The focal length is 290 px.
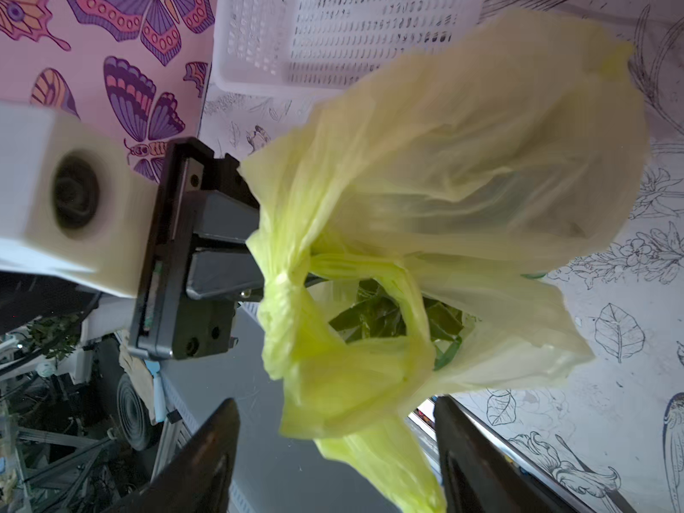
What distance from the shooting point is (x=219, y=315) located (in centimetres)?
15.0

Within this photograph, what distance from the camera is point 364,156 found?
84mm

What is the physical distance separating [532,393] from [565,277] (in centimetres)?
12.0

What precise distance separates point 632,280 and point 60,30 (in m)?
0.837

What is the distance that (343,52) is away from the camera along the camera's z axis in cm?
40.2

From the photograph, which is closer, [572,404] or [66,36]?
[572,404]

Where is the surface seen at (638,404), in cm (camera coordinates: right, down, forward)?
(26.7, 12.4, 26.9)

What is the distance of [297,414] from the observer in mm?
93

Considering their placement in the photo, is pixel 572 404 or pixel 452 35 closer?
pixel 572 404

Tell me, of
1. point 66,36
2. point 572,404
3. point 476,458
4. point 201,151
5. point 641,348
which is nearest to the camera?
point 476,458

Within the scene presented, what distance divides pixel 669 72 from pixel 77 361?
63.42 inches

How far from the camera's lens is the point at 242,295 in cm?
14.3

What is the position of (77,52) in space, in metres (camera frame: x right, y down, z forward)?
(-0.463, -0.332, 0.485)

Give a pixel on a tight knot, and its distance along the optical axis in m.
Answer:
[284,280], 0.089 m

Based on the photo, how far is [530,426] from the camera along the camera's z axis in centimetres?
31.6

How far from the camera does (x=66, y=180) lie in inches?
2.91

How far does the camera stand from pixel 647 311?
0.856 ft

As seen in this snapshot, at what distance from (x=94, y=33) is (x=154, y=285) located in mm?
630
